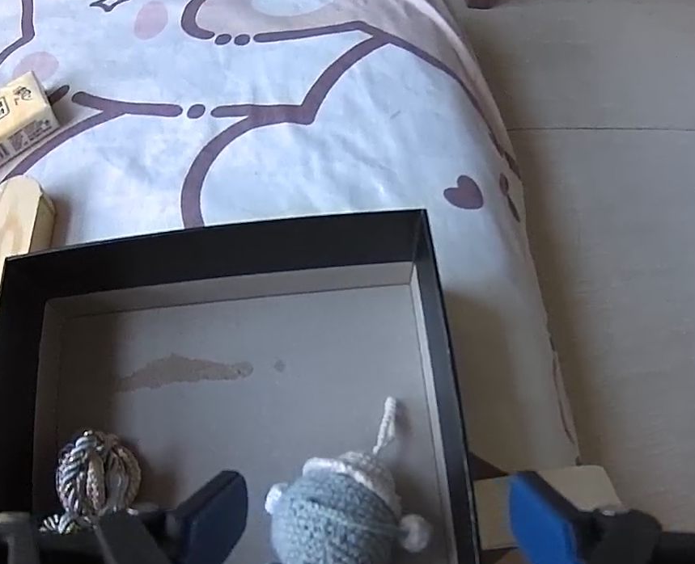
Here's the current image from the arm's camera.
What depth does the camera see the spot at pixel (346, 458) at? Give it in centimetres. Roughly 24.7 centimetres
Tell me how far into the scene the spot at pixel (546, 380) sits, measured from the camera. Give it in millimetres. Roughly 320 millimetres
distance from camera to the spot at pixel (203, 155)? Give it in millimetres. Roughly 364 millimetres
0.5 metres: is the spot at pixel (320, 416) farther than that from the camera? No
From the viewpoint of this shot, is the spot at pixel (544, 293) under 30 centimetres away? No
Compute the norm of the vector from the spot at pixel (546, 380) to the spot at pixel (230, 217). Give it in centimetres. Roughly 20.0 centimetres
